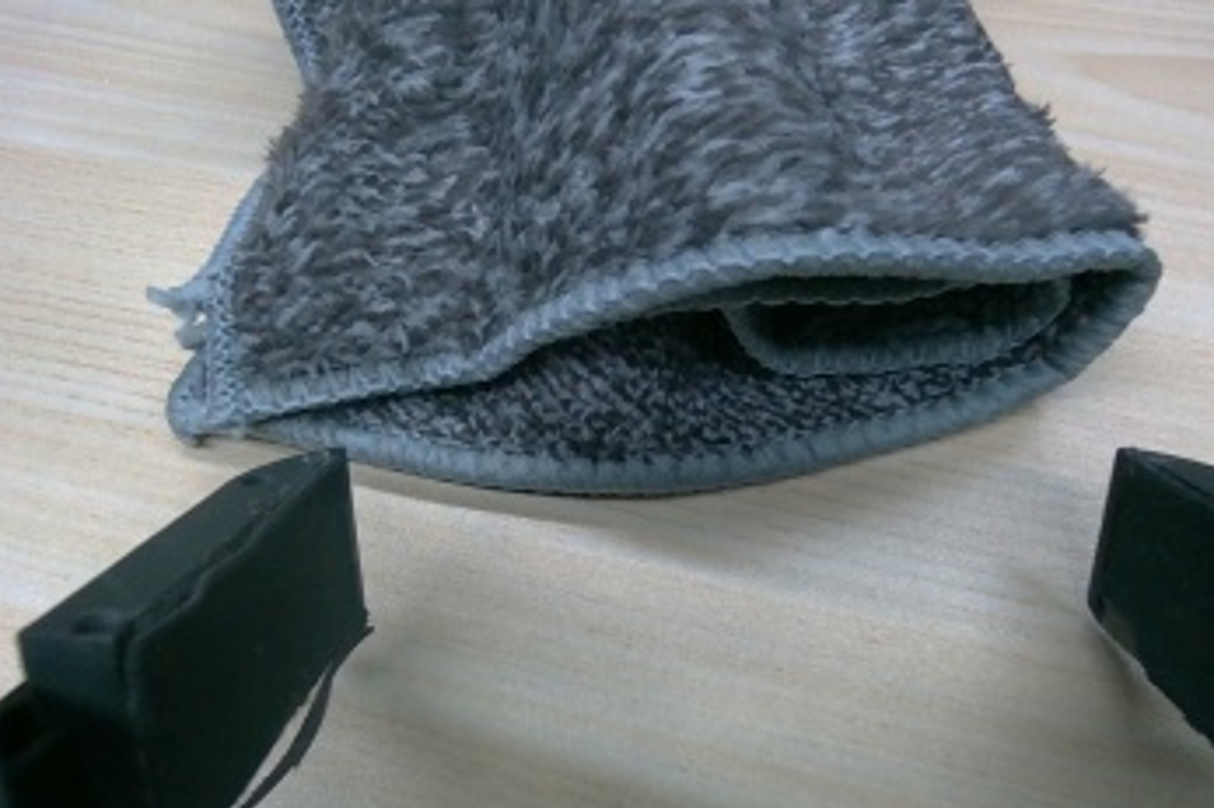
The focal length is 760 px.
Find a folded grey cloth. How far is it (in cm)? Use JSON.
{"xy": [669, 229], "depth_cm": 7.8}
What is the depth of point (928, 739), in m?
0.091
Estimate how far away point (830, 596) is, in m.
0.099
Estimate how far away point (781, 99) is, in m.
0.084
